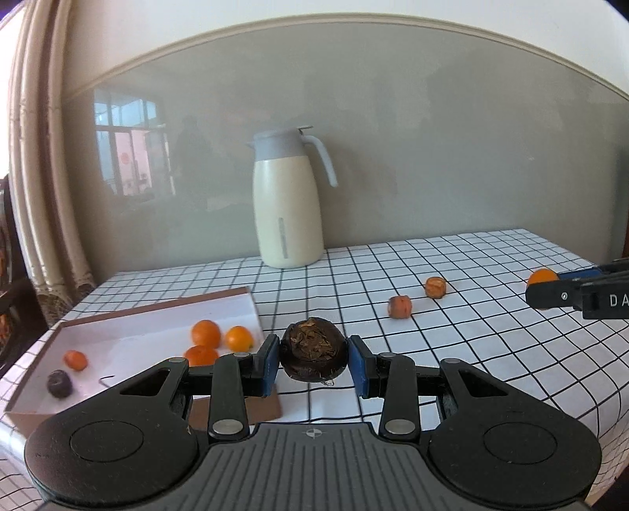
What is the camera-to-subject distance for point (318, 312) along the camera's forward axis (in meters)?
0.418

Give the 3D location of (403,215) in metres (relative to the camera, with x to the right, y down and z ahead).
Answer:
(0.211, -0.132, 0.662)

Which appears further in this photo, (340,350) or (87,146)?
(87,146)

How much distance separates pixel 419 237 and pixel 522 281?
0.998 feet

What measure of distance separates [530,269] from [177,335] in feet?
2.027

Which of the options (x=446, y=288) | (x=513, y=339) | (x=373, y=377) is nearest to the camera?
(x=373, y=377)

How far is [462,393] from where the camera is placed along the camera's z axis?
0.071 meters

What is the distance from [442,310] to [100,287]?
73.3 cm

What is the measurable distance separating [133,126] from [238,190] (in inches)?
13.21

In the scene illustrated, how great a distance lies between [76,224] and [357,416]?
2.666ft

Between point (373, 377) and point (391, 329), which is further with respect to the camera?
point (391, 329)

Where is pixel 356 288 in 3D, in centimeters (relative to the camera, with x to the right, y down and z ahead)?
(6.9, 2.8, 47.3)

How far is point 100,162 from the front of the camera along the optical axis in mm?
581

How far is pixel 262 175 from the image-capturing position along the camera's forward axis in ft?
1.726

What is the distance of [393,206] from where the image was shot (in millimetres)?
655

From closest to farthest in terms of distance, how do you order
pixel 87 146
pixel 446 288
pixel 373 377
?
pixel 373 377, pixel 446 288, pixel 87 146

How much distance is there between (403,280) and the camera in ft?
1.585

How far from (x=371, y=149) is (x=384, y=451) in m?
0.645

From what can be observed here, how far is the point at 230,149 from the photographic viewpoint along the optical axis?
1.961 feet

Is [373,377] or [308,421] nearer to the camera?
[373,377]

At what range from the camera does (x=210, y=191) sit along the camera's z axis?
629 millimetres

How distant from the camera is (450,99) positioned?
1.835ft

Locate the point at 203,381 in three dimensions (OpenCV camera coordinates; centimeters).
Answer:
(-3.8, 3.8, 9.1)
